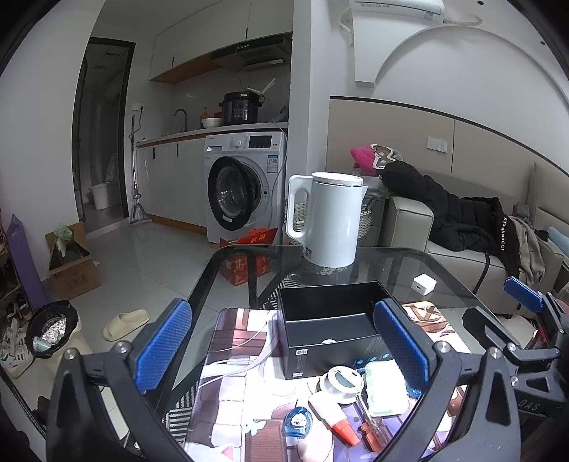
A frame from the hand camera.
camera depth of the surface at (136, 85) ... 1547mm
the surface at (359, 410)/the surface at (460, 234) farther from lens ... The surface at (460, 234)
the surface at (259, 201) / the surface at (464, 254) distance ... 1227mm
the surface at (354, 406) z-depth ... 198mm
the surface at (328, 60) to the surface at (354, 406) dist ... 1905mm
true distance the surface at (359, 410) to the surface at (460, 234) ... 1073mm
